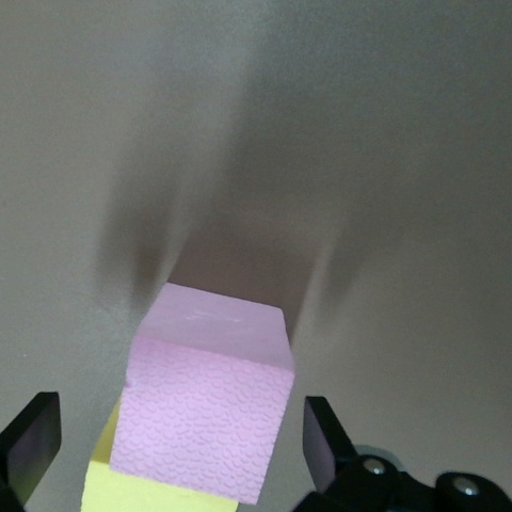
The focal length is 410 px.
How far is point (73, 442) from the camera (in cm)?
23.4
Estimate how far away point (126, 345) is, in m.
0.218
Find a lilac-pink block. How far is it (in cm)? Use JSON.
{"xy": [210, 372], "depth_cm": 14.8}
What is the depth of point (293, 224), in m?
0.197
